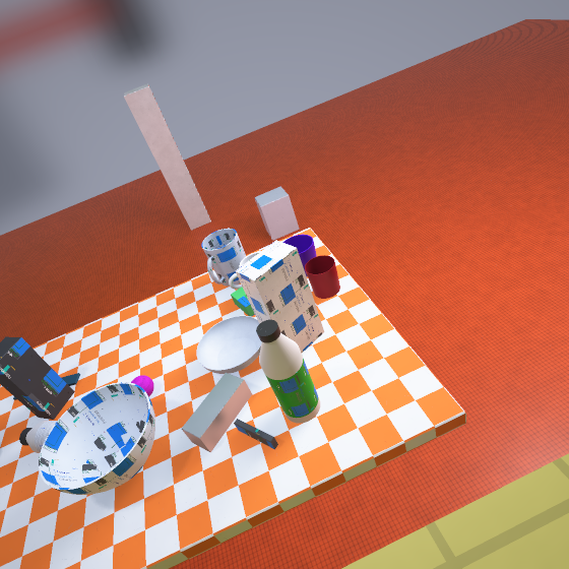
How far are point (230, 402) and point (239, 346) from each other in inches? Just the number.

6.1

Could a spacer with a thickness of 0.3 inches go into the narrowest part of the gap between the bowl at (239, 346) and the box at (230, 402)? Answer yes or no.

Yes.

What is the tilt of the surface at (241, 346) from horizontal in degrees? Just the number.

0

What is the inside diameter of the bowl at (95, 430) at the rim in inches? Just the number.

6.6

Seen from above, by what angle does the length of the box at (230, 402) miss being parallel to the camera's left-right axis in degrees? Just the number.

57

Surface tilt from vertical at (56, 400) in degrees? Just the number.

0

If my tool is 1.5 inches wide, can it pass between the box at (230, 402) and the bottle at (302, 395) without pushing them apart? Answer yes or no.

Yes.

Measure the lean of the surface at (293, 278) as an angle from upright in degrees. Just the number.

0

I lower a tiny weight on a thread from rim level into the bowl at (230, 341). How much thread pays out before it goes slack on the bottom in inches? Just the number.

1.3

